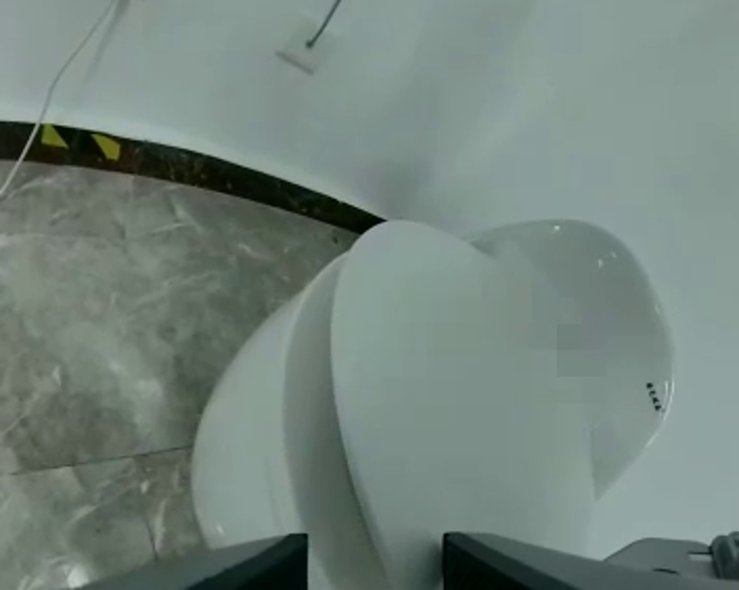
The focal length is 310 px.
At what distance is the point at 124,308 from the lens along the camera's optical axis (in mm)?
495

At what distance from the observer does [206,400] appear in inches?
19.82

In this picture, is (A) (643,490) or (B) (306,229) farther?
(B) (306,229)

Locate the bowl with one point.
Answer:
(248,461)

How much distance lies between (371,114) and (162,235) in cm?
55.4

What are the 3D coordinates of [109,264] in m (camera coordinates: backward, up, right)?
(-0.520, 0.084, -0.482)

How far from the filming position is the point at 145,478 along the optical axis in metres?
0.368

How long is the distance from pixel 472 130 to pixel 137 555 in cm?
121.3

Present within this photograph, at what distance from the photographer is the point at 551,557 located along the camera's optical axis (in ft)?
0.168

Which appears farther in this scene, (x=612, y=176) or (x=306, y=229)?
(x=306, y=229)

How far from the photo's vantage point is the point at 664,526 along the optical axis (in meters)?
0.426

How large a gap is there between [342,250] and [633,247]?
802mm

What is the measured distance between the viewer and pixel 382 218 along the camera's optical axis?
111.3 centimetres

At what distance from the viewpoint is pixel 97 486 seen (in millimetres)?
318

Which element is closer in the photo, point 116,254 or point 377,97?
point 116,254

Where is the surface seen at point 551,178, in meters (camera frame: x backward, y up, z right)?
(-0.817, 0.342, 0.488)

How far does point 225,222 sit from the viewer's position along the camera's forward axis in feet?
2.489

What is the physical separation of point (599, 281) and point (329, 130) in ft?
2.236
